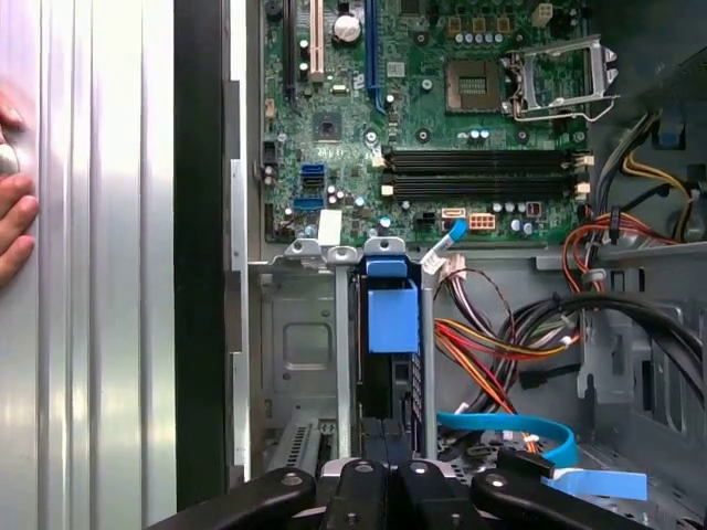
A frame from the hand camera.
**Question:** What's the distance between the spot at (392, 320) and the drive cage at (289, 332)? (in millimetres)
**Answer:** About 168 millimetres

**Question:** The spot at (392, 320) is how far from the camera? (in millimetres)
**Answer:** About 182 millimetres

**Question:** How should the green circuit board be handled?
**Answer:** By its edges, with static protection

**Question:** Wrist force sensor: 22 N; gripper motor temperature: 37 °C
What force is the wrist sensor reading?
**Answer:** 22 N

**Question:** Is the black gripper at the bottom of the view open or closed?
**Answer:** It looks closed

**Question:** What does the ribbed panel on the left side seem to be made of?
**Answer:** Shiny silver metal

